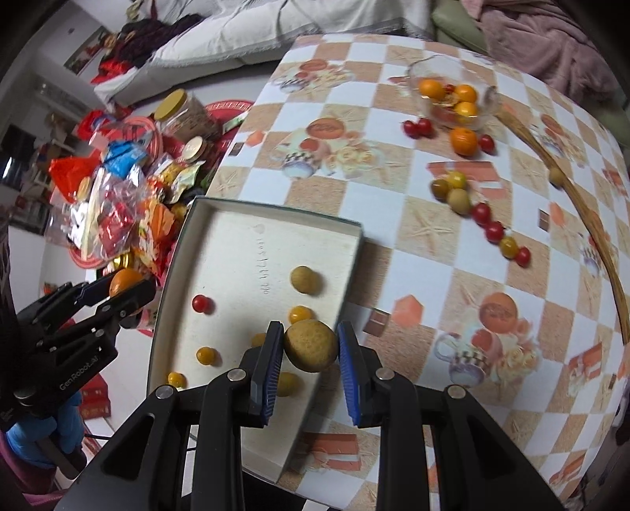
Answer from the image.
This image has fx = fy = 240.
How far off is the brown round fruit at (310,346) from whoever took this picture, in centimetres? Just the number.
10.7

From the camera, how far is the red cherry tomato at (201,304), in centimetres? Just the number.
26.2

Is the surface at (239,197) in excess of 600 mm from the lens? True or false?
False

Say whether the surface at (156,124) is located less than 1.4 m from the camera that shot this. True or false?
True

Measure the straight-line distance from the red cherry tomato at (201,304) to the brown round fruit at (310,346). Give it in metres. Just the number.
0.200

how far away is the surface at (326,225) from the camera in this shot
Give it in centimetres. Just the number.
24.3

